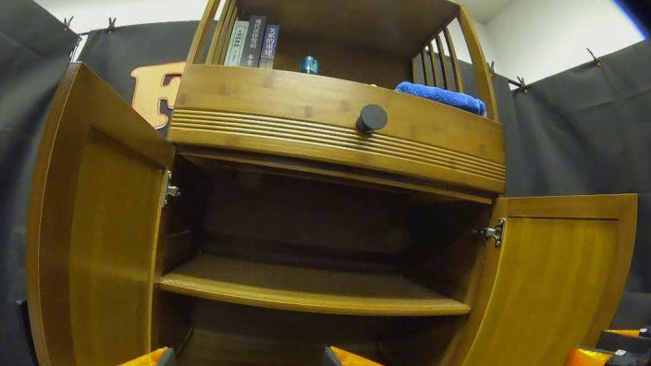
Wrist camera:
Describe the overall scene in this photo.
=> A brown cabinet stands with both lower doors wide open, showing empty shelves inside. Above them is a drawer front with a dark round knob, and an open shelf holding a few books, a small blue-green item and a folded blue cloth. Dark sheets hang around it against white walls.
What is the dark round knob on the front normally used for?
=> Pulling the drawer open
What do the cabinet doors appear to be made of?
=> Wood
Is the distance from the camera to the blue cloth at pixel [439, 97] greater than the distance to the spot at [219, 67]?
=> yep
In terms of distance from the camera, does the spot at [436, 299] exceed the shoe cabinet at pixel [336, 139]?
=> yep
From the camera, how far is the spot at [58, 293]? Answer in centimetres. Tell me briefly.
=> Roughly 10.7 cm.
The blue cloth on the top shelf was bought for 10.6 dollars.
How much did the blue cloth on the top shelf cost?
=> The blue cloth cost 10.6 dollars.
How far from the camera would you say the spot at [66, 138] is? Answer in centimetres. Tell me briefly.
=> Its depth is about 11.0 cm.
